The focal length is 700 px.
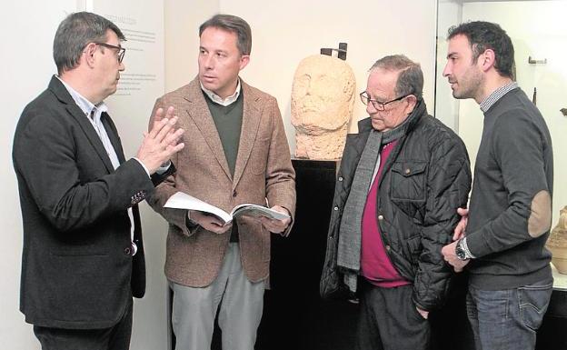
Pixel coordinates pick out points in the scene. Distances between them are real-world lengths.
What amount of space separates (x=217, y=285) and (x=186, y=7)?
1883 millimetres

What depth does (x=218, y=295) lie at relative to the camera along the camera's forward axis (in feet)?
9.16

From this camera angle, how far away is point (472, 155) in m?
3.38

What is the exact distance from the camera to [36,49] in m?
2.71

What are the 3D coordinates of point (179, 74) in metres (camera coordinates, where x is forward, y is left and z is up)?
(3.97, 0.59, 0.57)

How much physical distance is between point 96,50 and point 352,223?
1.09m

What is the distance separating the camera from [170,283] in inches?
111

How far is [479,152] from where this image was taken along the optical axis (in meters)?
2.42

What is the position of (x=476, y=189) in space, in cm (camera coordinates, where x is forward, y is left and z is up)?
(242, -67, -5)

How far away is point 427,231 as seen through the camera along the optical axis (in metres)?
2.49

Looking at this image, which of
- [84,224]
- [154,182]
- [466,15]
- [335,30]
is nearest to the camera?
[84,224]

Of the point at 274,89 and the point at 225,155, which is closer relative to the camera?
the point at 225,155

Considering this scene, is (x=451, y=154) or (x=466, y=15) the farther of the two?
(x=466, y=15)

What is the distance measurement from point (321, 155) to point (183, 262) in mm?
1134

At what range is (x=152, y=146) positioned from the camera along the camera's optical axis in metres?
2.30

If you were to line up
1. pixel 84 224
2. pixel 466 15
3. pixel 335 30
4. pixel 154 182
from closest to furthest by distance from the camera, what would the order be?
pixel 84 224 → pixel 154 182 → pixel 466 15 → pixel 335 30

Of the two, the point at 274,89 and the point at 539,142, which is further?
the point at 274,89

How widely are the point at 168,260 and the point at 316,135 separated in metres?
1.15

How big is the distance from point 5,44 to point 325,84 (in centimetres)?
158

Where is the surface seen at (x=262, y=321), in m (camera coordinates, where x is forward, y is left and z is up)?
(3.71, 0.11, -0.77)

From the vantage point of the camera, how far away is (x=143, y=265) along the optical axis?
8.32 ft

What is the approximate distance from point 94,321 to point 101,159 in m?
0.51

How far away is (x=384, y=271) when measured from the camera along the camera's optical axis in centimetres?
255
